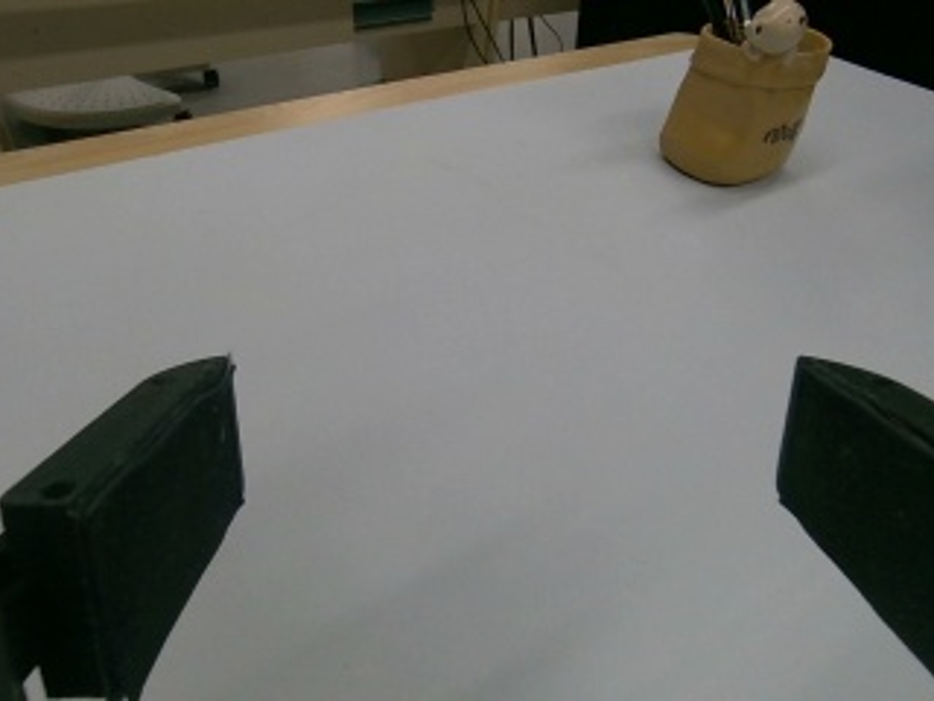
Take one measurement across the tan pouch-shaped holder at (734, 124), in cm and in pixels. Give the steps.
Actual size ~ 7.3 cm
Edges: (683, 76), (800, 122)
Size in the image = sqrt((800 - 683)**2 + (122 - 76)**2) = 126 px
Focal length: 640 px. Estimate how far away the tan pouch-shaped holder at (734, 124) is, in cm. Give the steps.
Depth = focal length * actual size / size in the image = 640 * 7.3 / 126 = 37.1 cm
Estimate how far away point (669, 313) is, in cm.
29.3
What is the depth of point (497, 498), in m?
0.214
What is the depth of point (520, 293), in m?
0.300
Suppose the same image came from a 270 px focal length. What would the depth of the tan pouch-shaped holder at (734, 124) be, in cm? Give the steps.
Depth = focal length * actual size / size in the image = 270 * 7.3 / 126 = 15.6 cm
